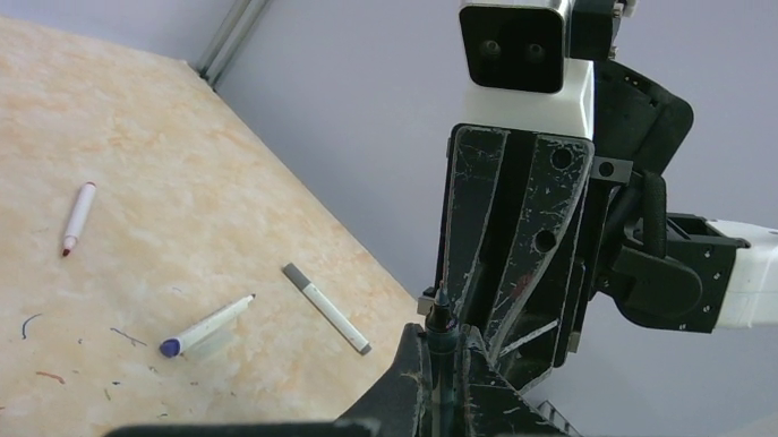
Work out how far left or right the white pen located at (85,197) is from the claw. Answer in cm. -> 28.0 cm to the left
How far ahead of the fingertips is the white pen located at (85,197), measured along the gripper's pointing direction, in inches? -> 8.1 in
